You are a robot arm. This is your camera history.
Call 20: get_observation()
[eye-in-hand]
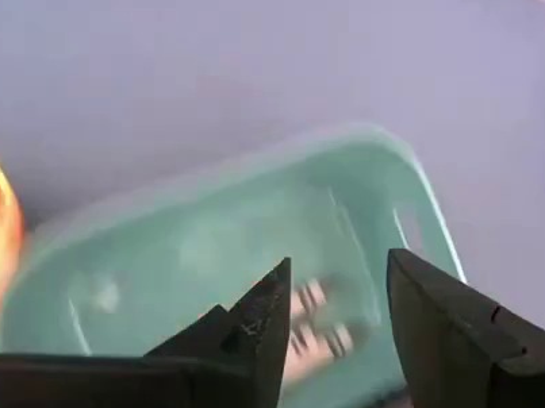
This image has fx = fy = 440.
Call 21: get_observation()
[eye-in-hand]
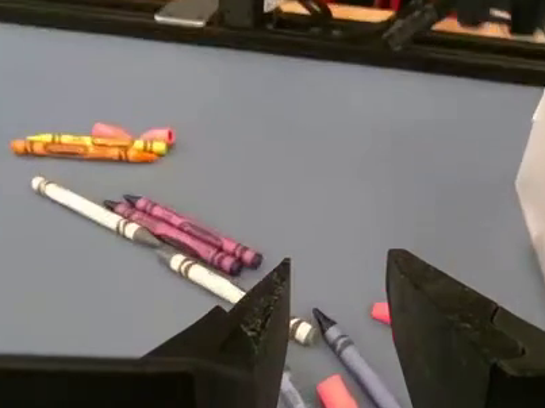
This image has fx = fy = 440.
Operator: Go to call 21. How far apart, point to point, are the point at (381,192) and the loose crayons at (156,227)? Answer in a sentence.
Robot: Measured in 3D, the distance from the point at (381,192) to the loose crayons at (156,227) is 13.8 centimeters.
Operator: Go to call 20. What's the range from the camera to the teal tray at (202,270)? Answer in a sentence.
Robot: The camera is separated from the teal tray at (202,270) by 19.6 centimeters.
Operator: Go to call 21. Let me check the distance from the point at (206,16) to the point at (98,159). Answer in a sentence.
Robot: Between the point at (206,16) and the point at (98,159), the distance is 21.9 centimeters.
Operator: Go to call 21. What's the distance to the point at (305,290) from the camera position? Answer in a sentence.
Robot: The point at (305,290) lies at roughly 21.7 centimeters from the camera.
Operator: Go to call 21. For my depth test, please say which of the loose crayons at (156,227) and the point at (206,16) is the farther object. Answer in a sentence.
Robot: Comparing how far the loose crayons at (156,227) and the point at (206,16) are from the camera, the farther is the point at (206,16).
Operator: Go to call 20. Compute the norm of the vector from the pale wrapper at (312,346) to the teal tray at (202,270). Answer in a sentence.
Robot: From the pale wrapper at (312,346) to the teal tray at (202,270) it is 6.0 centimeters.
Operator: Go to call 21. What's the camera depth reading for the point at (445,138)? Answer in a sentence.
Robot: The estimated depth of the point at (445,138) from the camera is 32.5 centimeters.
